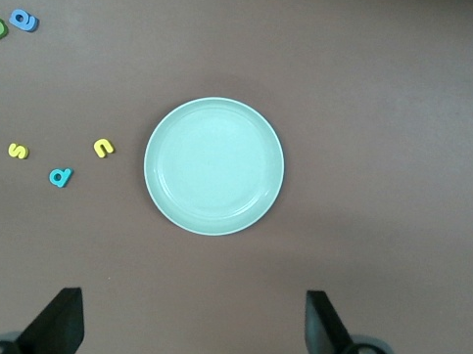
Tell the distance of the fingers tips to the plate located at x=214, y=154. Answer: approx. 40.0 cm
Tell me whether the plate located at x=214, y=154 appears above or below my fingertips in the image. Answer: above
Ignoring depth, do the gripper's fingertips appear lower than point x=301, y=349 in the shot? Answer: no
